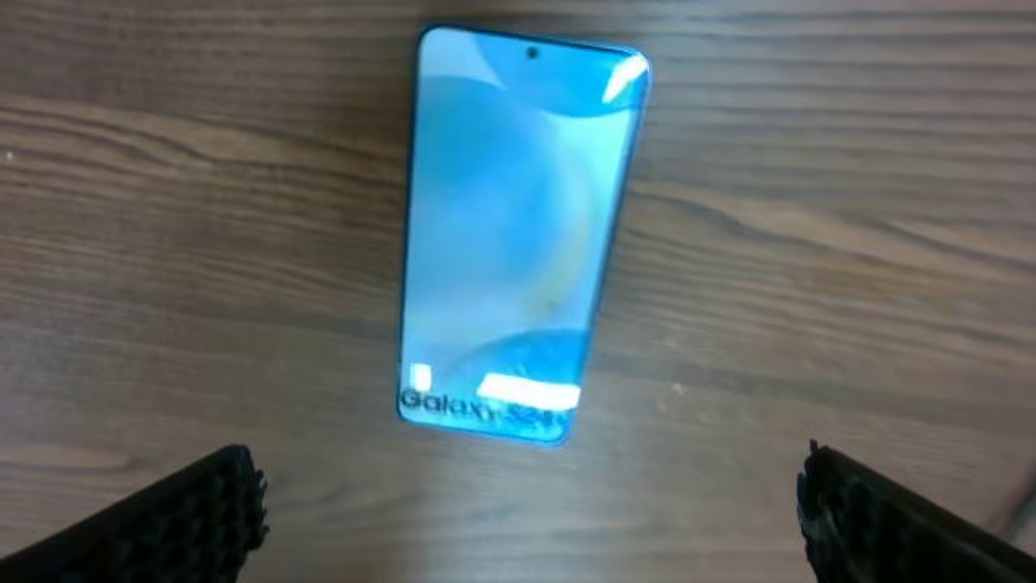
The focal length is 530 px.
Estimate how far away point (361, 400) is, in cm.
23.0
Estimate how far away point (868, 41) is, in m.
0.168
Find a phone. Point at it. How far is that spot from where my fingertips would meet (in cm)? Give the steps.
Where the fingertips would meet: at (514, 479), depth ≈ 9.5 cm
Phone: at (530, 102), depth ≈ 16.8 cm
Ahead = object depth - fingertip depth = 16.8 - 9.5 = 7.3 cm
Right of the fingertips ≈ 0.4 cm
Down from the fingertips ≈ -9.4 cm
Total distance = √(ahead² + right² + down²) = √(7.3² + 0.4² + (-9.4)²) = 11.9 cm
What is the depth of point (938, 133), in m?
0.178
